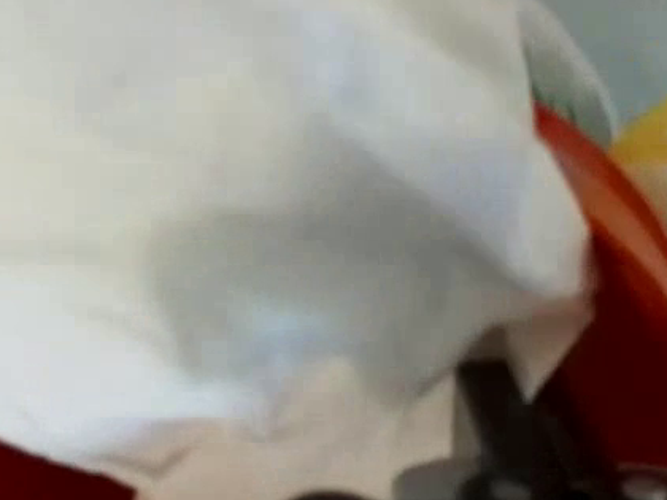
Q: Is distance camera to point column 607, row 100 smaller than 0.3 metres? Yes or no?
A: yes
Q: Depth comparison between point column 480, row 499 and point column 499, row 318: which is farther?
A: point column 499, row 318
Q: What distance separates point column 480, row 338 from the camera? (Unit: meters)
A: roughly 0.165 metres
